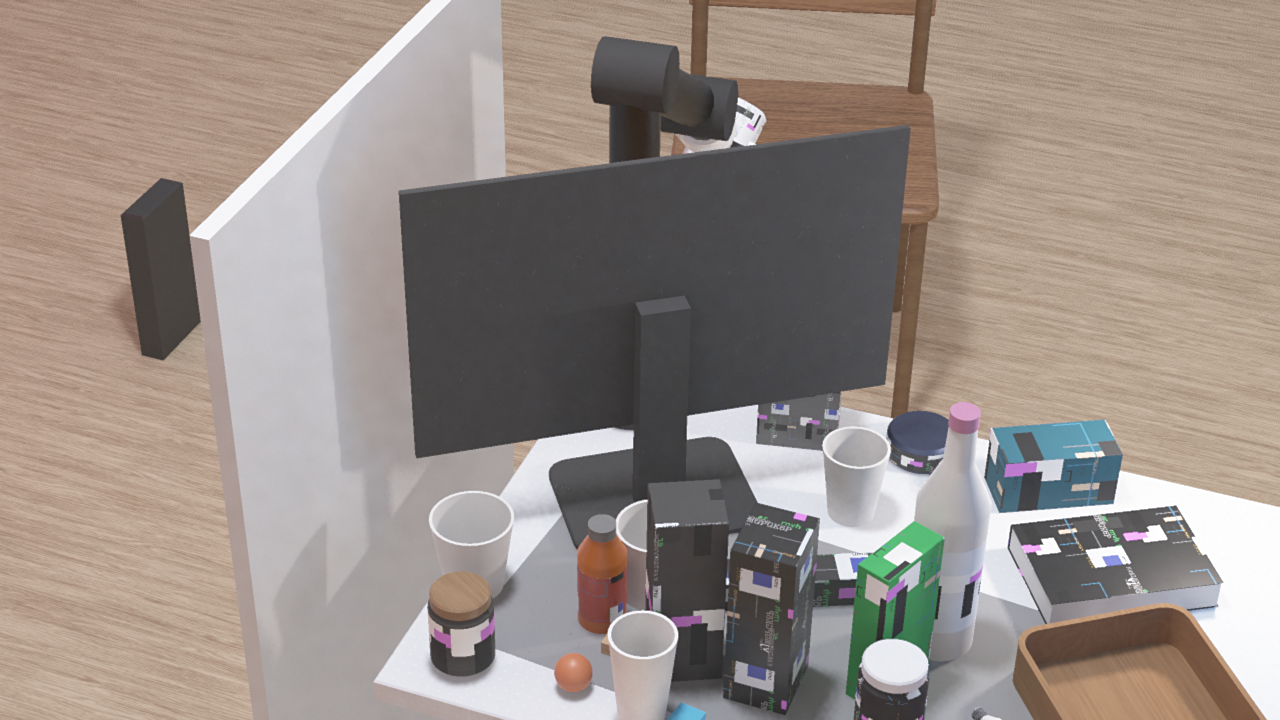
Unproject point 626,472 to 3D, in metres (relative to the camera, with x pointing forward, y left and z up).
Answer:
(2.473, 0.016, -0.131)

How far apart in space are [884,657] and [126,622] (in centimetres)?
157.5

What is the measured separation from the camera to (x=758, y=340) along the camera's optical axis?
7.727 feet

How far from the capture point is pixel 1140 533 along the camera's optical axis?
2.358 m

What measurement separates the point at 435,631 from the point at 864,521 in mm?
527

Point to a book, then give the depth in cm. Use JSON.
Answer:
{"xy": [1113, 563], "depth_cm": 231.6}

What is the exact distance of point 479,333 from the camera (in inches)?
88.52

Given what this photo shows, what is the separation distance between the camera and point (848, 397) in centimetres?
375.9

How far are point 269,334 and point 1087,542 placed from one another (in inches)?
36.26

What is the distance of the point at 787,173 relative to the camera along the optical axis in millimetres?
2237

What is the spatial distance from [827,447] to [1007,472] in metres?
0.205

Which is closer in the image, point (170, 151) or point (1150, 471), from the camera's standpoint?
point (1150, 471)

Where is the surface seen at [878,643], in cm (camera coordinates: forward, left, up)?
(209.4, -23.4, -27.9)

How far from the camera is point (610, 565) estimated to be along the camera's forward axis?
2.214m

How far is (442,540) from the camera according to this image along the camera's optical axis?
2.247 meters

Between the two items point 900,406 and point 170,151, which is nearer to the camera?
point 900,406

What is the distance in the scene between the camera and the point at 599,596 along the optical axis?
2.236m

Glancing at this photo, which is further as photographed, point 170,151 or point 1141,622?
point 170,151

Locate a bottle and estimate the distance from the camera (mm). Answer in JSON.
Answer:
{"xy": [963, 531], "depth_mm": 2135}
